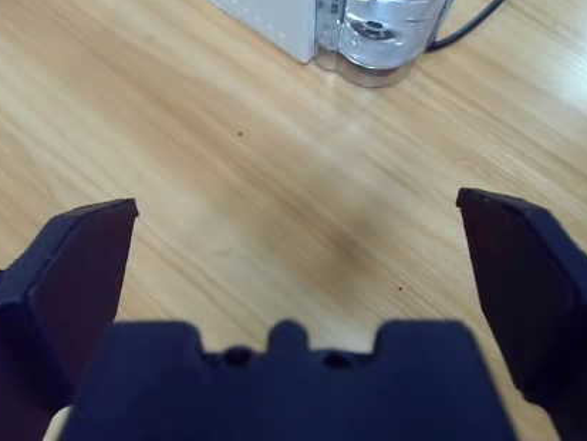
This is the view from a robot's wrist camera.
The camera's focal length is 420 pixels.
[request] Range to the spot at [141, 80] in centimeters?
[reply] 32.9 centimeters.
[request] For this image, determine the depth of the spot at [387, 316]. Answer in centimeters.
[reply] 28.2 centimeters.
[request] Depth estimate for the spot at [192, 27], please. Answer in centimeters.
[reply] 34.0 centimeters.
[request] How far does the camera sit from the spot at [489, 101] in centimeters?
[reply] 31.7 centimeters.
